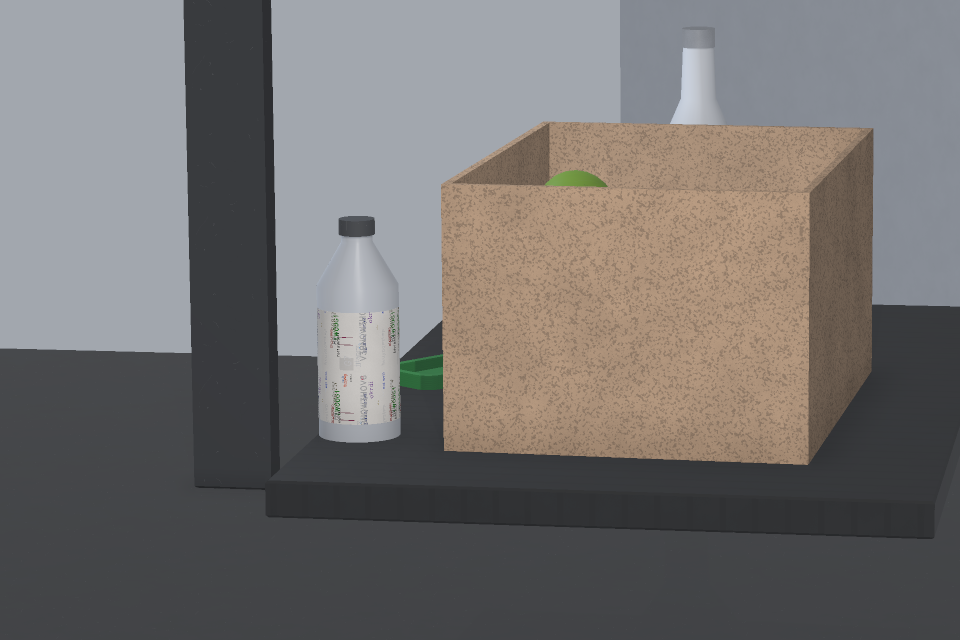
> Need the closer of the surface at (633, 547) and the bottle at (358, 340) to the camera.
The bottle at (358, 340).
> From the bottle at (358, 340), how far is the surface at (953, 508)? No need to be exact.
363 centimeters.
> Report the depth value at the surface at (803, 427). No need to be exact.
316 centimeters.
> Find the real distance, not the image one, between the surface at (497, 272) and the surface at (619, 129). No need to be exact.
40 centimeters.
> please estimate depth for the surface at (266, 245)
No need to be exact.
685 centimeters.
> Is the surface at (497, 272) farther from the camera than the surface at (953, 508), or is it the other way around?
The surface at (953, 508).
> Does the surface at (853, 342) lie beyond 600 centimeters of the camera? (Y/N)
N.
